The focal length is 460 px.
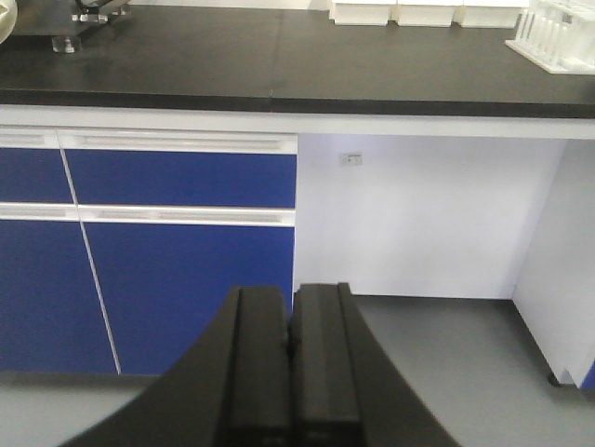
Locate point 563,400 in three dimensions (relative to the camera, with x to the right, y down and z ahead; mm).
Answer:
(646, 465, 1087)

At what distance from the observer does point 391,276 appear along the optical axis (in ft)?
4.367

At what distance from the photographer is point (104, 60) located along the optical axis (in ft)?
2.740

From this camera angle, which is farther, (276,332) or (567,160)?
(567,160)

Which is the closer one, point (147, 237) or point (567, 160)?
point (147, 237)

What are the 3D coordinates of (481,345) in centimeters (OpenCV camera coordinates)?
(50.7, 37.6, 122.4)

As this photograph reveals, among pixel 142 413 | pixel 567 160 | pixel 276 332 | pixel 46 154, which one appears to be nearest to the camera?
pixel 142 413

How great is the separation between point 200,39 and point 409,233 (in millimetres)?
723

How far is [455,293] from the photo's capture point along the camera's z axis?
1354mm

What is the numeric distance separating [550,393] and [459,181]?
0.547m

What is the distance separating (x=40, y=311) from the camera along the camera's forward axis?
96.1 centimetres

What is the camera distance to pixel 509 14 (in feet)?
3.653

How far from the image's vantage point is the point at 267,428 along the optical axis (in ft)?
0.237

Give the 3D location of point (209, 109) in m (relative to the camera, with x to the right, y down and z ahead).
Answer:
(-0.122, -0.145, 0.713)

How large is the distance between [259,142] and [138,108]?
0.195 meters

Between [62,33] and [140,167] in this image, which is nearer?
[140,167]

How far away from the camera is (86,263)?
892 mm

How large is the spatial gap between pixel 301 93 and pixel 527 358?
950 millimetres

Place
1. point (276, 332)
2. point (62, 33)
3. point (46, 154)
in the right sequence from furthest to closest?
point (62, 33)
point (46, 154)
point (276, 332)

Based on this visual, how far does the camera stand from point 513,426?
103.4cm

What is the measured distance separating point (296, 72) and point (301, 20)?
438 mm

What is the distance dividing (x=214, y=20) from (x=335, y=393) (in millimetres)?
1196

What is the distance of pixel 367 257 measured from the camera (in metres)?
1.300
